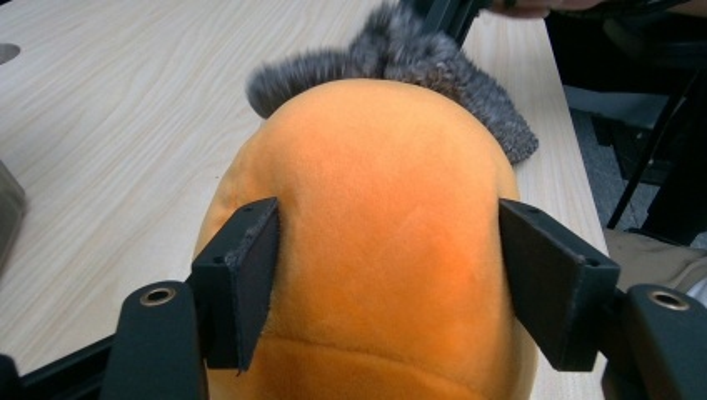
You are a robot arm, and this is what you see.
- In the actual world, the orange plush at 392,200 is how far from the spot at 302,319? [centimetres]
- Around 3.5 cm
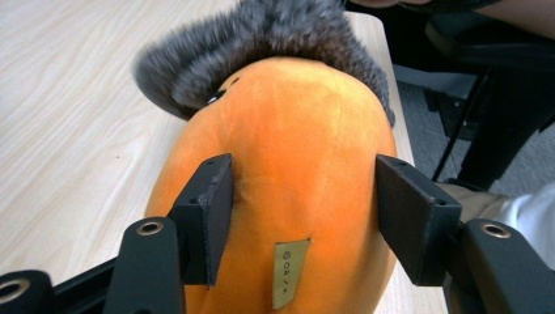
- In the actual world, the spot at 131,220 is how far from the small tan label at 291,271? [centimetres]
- Around 15.3 cm
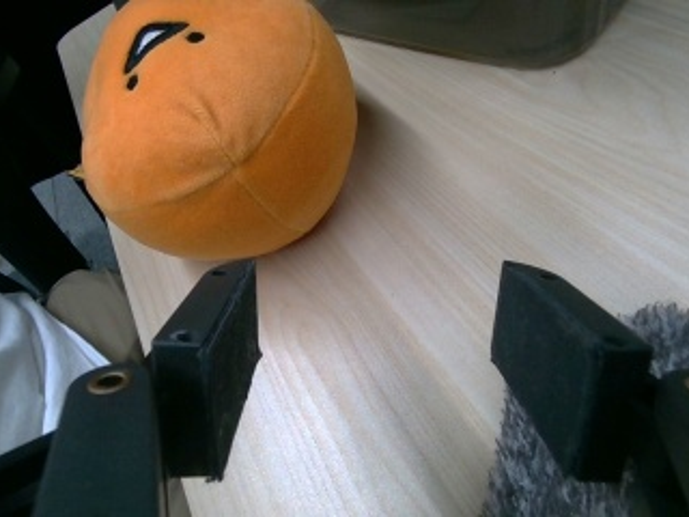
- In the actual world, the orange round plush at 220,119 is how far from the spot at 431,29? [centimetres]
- Around 16.1 cm
